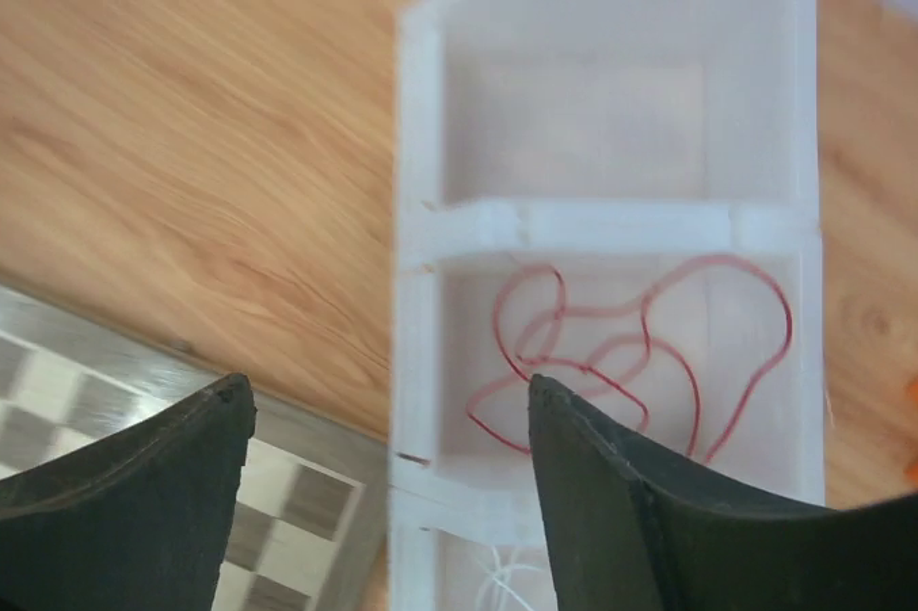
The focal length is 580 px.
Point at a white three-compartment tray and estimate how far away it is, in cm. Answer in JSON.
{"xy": [416, 339], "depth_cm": 28.0}
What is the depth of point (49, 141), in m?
0.335
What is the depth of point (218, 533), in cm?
12.4
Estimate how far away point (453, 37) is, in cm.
29.9
